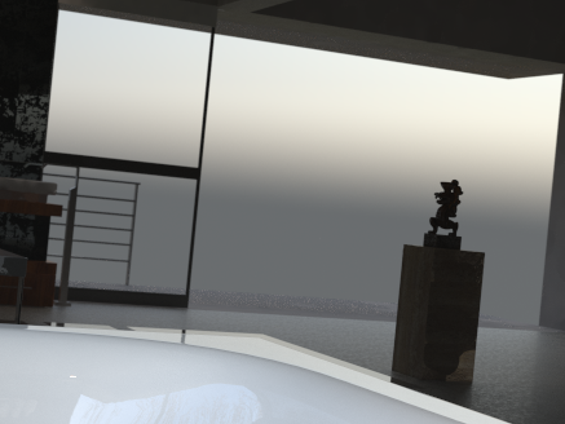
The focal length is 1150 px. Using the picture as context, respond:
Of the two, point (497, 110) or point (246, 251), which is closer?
point (246, 251)

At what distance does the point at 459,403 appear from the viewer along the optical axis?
445cm

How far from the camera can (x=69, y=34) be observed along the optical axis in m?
3.71

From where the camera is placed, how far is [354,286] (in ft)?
13.9

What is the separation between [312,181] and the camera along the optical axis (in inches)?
163

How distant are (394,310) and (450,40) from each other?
1.03 m

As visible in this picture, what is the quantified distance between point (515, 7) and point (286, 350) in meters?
2.39

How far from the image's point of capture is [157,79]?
3.85 metres

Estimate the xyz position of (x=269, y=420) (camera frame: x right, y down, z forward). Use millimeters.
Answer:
(-26, 399, 2210)

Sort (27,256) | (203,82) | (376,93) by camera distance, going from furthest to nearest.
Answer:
(376,93) → (203,82) → (27,256)

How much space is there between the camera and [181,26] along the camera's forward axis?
12.7 ft

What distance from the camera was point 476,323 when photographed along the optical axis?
4468 millimetres

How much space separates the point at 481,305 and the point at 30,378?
2502mm

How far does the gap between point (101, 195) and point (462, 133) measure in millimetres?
1437

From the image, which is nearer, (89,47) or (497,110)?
(89,47)

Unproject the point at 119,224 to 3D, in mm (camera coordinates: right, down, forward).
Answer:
(-546, 42, 3815)

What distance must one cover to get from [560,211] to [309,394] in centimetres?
269

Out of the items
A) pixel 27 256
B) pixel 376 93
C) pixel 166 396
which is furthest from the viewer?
pixel 376 93

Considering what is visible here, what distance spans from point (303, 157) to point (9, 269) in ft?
3.69

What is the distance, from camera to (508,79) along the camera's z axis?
14.7 ft

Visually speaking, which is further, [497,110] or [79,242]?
[497,110]

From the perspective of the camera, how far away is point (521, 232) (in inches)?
179

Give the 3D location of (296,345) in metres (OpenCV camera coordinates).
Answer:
(0.05, 0.48, 4.13)
